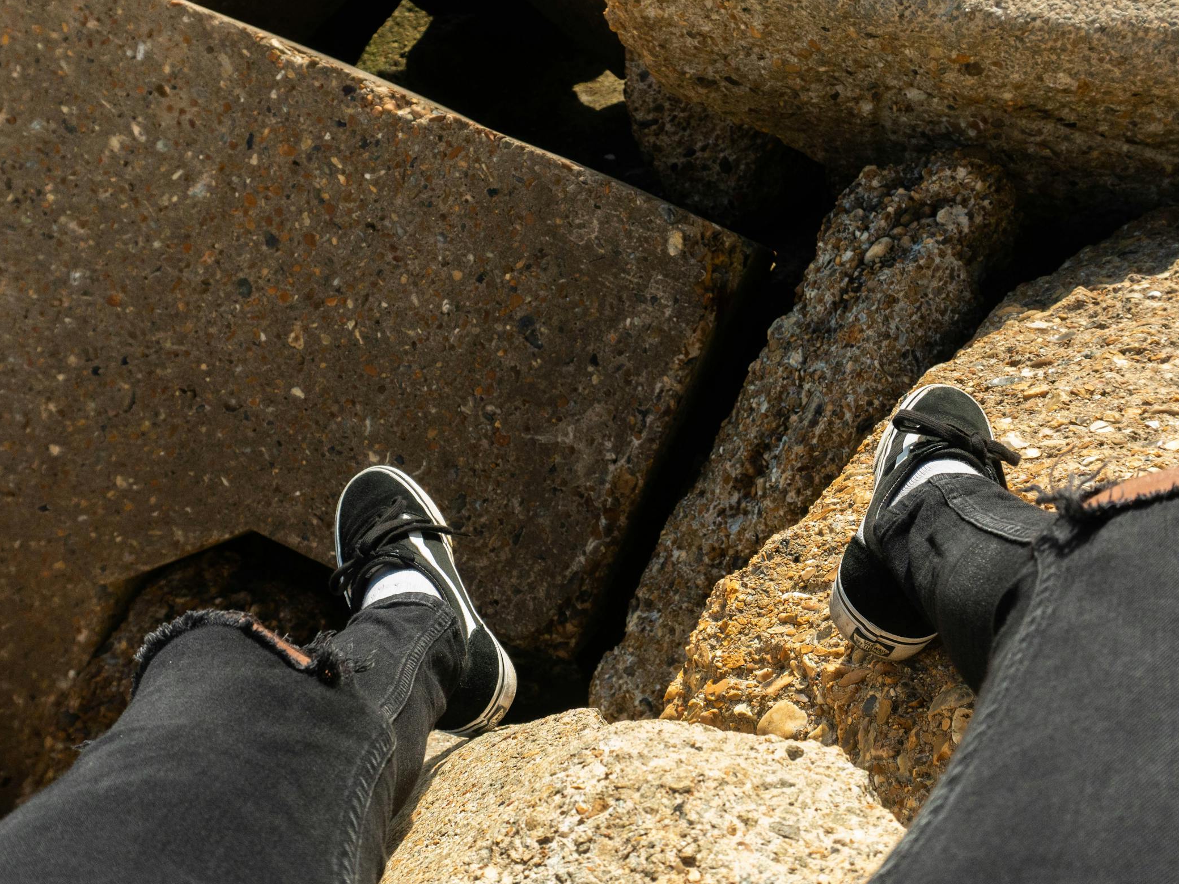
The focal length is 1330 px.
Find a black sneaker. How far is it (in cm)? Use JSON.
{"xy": [424, 547], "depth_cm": 127.4}
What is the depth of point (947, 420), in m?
1.084
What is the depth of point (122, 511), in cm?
136.6
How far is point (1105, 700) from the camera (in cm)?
66.8
